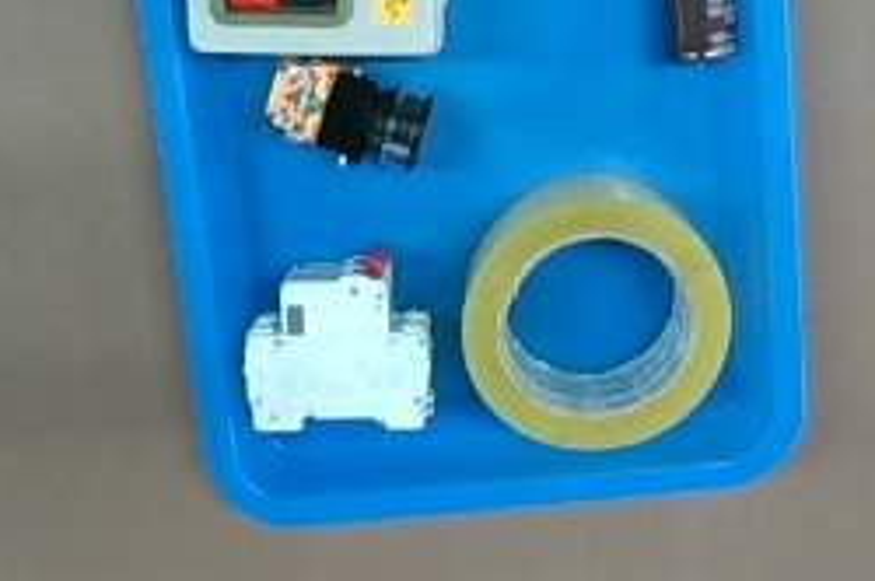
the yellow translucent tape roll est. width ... 4.4 inches
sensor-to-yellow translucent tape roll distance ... 22.8 inches
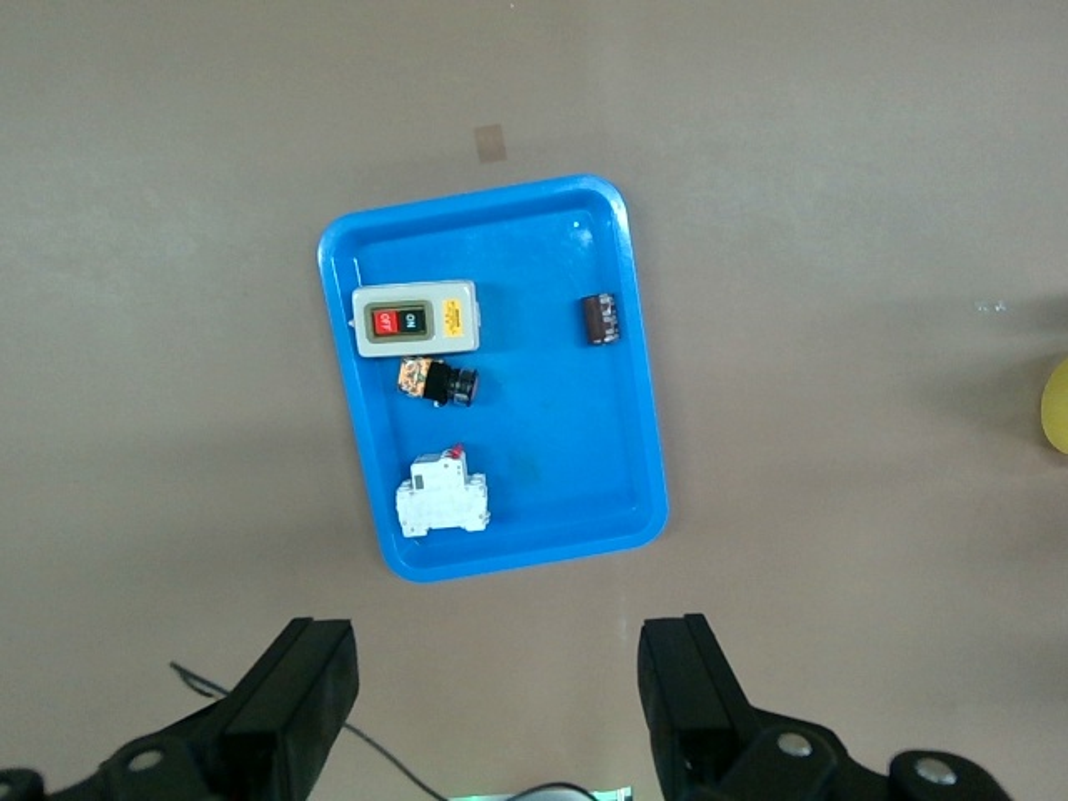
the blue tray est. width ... 10.3 inches
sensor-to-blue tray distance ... 23.7 inches
